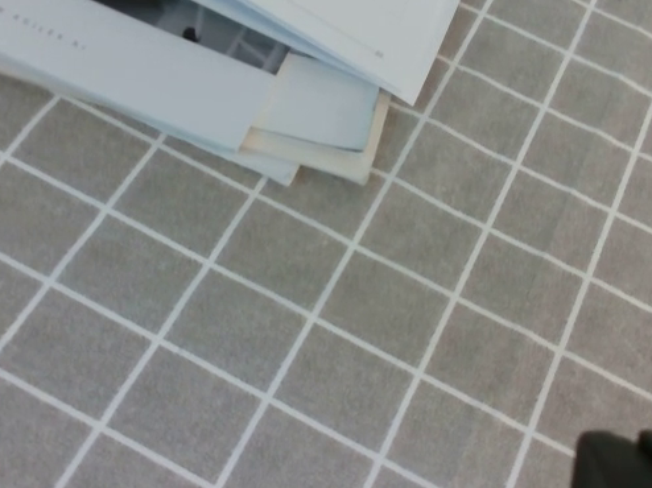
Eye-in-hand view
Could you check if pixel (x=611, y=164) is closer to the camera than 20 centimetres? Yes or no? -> No
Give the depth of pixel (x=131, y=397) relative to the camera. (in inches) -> 11.8 inches
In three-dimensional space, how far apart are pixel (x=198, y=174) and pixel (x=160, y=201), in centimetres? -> 2.1 centimetres
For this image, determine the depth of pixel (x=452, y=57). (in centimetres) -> 40.5 centimetres
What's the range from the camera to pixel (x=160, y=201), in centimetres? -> 34.0 centimetres
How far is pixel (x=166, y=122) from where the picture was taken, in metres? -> 0.348 metres
